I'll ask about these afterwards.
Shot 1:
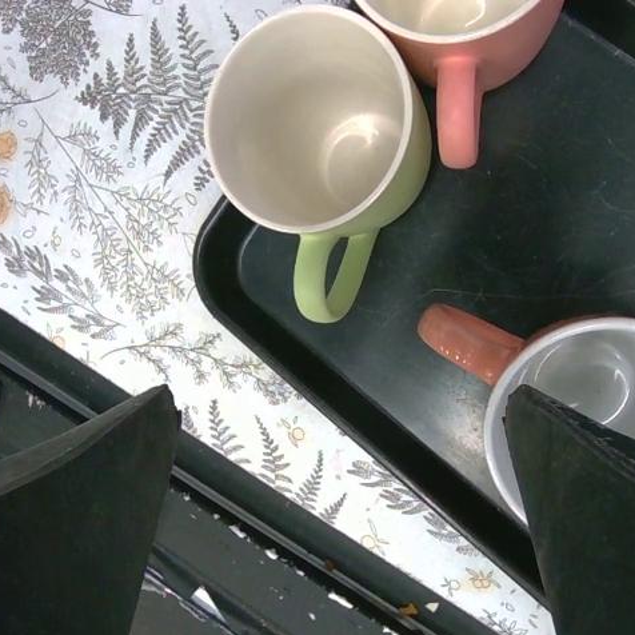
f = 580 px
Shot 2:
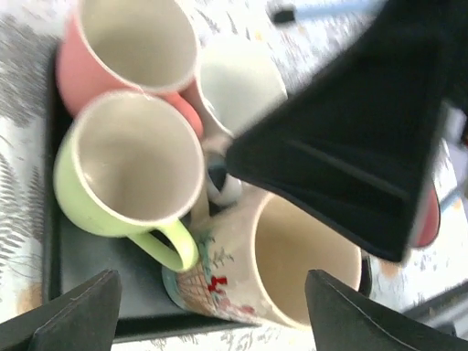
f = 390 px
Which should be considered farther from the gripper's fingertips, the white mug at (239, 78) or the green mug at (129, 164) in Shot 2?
white mug
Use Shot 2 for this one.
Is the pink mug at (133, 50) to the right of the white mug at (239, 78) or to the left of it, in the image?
left
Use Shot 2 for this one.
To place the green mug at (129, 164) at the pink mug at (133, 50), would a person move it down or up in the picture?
up
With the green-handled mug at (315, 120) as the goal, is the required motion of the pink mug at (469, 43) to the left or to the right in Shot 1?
left
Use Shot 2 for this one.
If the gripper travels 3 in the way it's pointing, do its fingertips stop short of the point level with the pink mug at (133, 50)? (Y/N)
Y
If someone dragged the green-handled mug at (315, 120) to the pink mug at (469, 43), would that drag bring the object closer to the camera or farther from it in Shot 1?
closer
